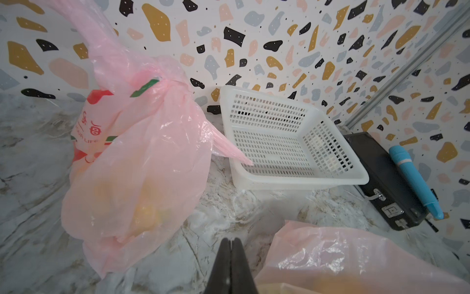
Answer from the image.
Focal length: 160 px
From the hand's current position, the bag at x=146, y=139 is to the left.
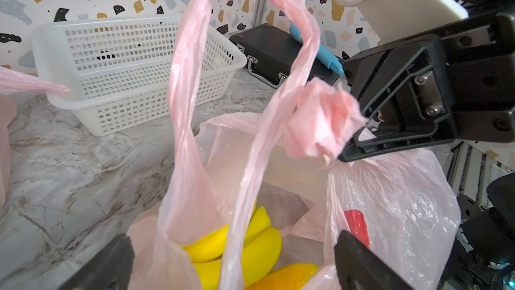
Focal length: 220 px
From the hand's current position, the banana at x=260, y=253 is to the right.
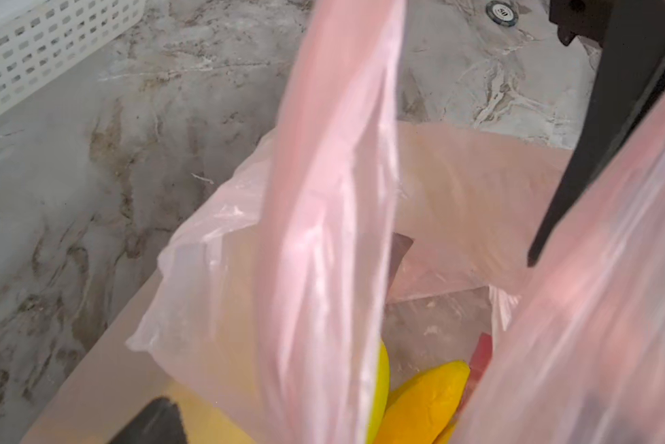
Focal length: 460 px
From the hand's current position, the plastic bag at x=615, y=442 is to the right.
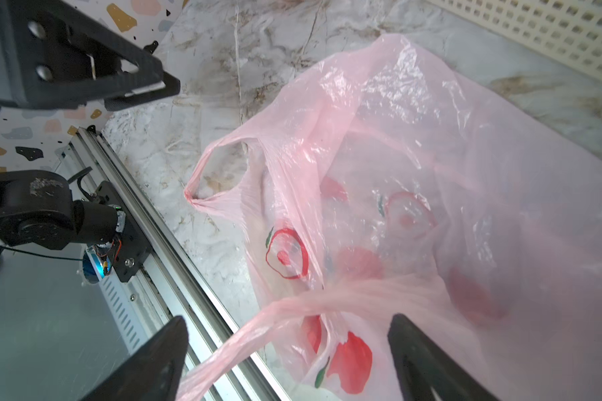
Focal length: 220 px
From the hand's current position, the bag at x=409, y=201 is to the right.
